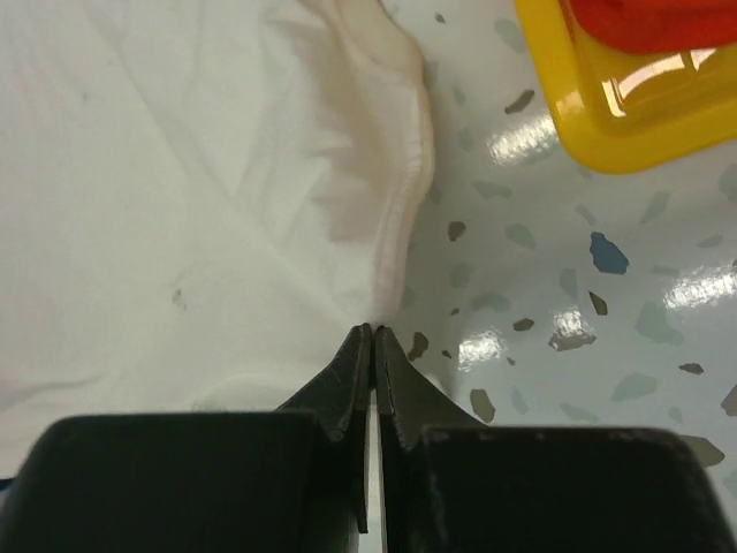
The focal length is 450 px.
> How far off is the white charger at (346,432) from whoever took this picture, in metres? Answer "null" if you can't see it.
null
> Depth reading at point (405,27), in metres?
0.212 metres
